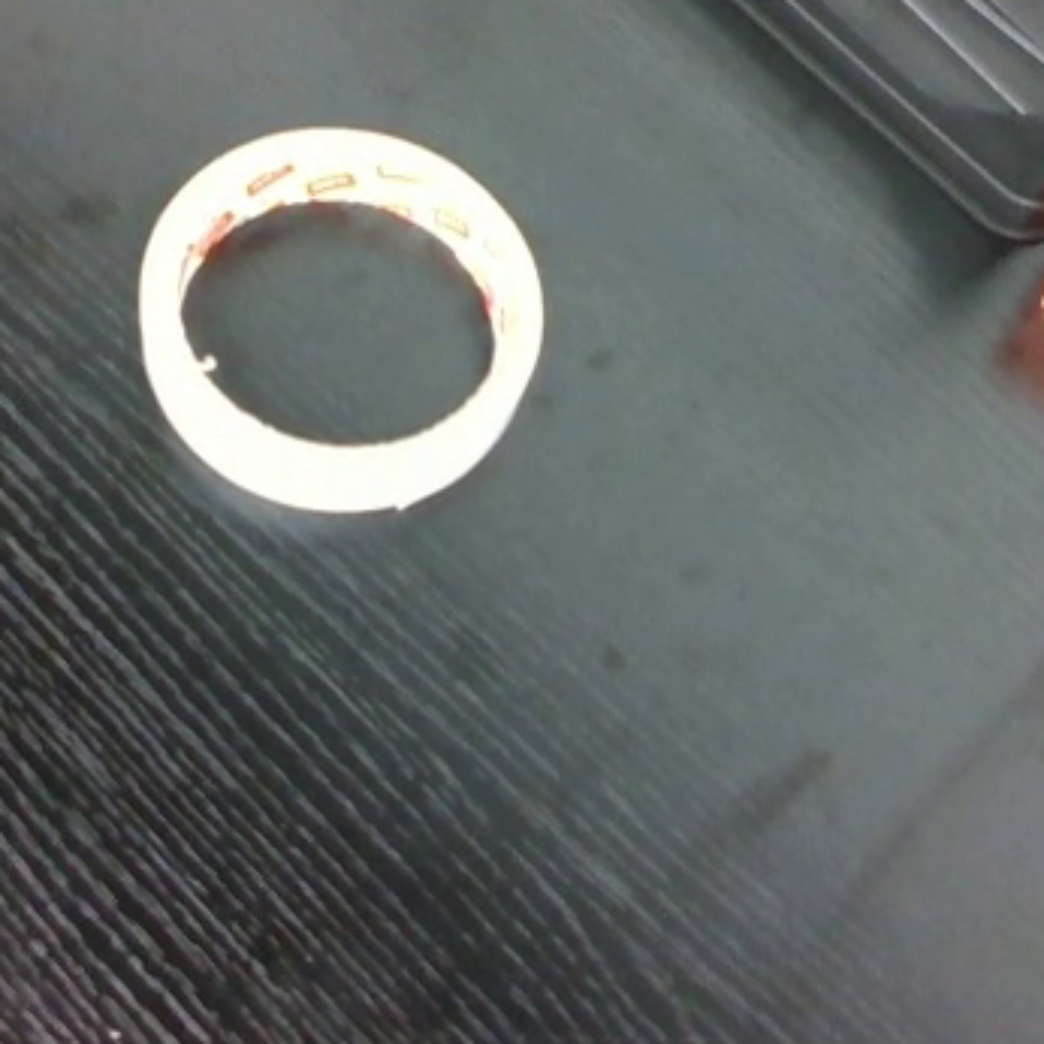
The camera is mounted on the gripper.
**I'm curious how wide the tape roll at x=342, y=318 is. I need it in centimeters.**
My estimate is 9.4 cm.

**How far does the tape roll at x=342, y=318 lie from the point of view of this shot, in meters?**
About 0.447 m from the camera.

